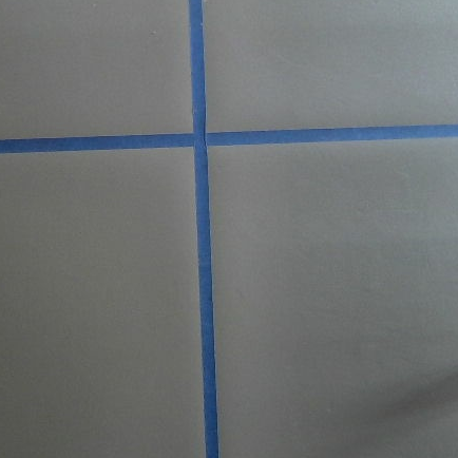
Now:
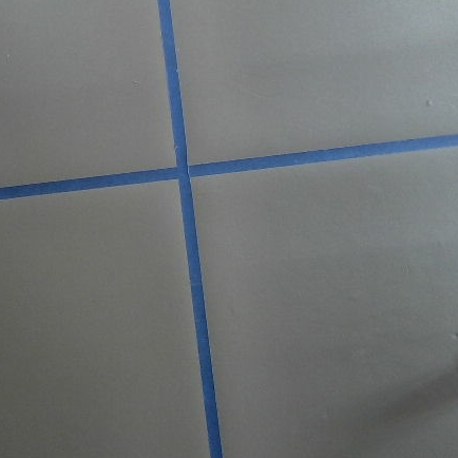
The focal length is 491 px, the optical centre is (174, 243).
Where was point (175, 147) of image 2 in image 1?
[193, 111]
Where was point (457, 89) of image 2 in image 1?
out of view
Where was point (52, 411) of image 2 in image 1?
[38, 390]
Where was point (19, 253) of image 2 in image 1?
[10, 216]
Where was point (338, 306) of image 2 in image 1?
[352, 297]
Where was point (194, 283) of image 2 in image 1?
[203, 262]
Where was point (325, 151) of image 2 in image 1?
[354, 129]
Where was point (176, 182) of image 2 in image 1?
[192, 149]
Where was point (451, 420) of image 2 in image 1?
[454, 420]
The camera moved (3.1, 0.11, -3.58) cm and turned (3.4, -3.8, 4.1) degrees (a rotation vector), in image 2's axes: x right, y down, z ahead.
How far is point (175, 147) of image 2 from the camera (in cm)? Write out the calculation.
Match in image 1: (193, 111)
Lens distortion: small
Without the rotation = (193, 111) rotated by (-3.4, 3.8, -4.1) degrees = (217, 139)
Shift in x = 217 − 175 = 42 px
Pixels from centre = 217 − 174 = 43 px
Depth = (focal length × move right − pixels from centre × move ahead) ÷ shift = (491 × 3.1 − 43 × (-3.58)) ÷ 42 = (1522.1 − (-153.94)) ÷ 42 = 1676.04 ÷ 42 = 39.9 cm
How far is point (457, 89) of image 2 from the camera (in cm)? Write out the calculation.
Match in image 1: out of view, so can't triangulate
Depth ≈ 39.9 cm
